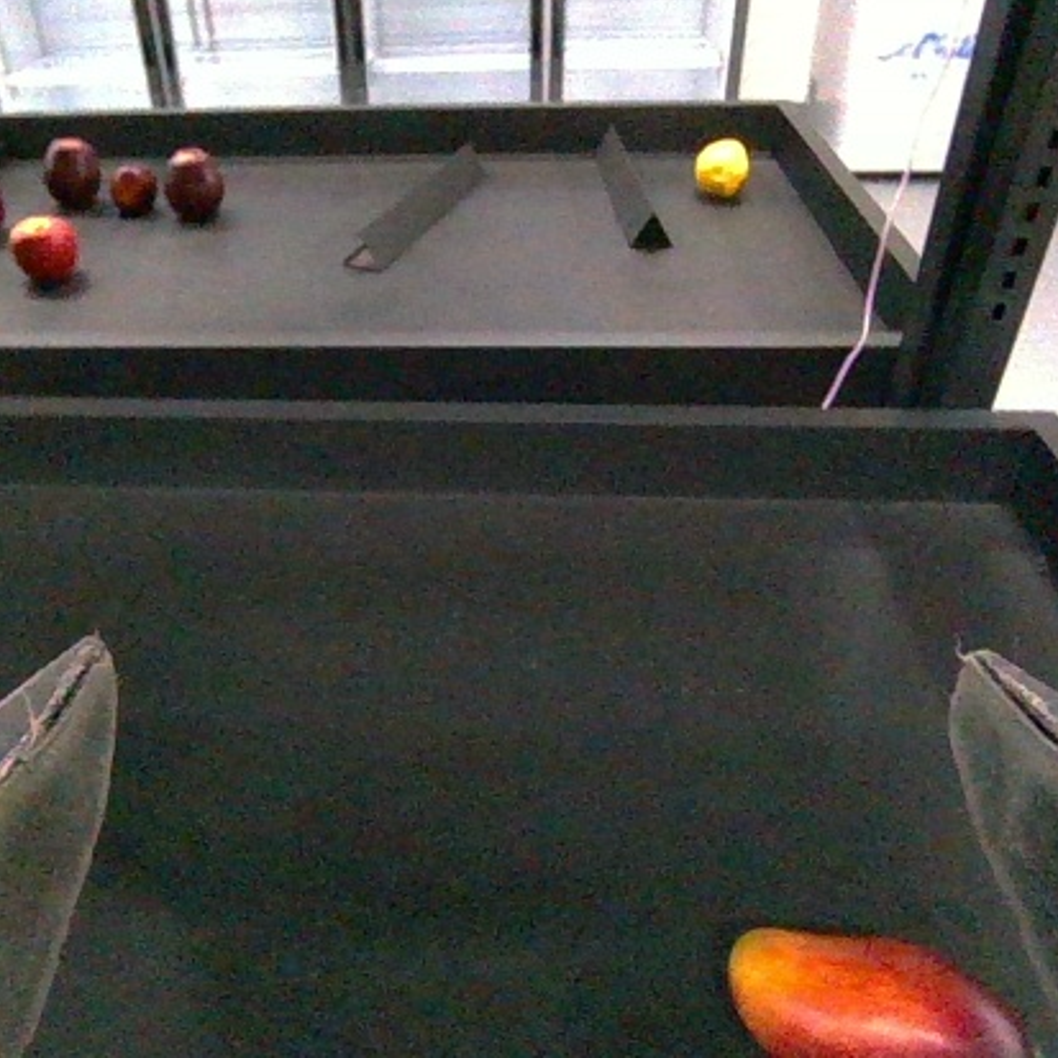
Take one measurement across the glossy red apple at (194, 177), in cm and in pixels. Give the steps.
Actual span ~ 9.7 cm
Opposite edges: (194, 147), (194, 221)
Span in the image = 221 - 147 = 74 px
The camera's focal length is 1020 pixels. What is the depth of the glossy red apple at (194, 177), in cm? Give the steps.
Depth = focal length * actual span / span in the image = 1020 * 9.7 / 74 = 133.7 cm
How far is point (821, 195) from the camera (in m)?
1.280
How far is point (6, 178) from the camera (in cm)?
150.7
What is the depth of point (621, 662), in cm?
65.6
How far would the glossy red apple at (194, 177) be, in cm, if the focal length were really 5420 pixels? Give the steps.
Depth = focal length * actual span / span in the image = 5420 * 9.7 / 74 = 710.5 cm
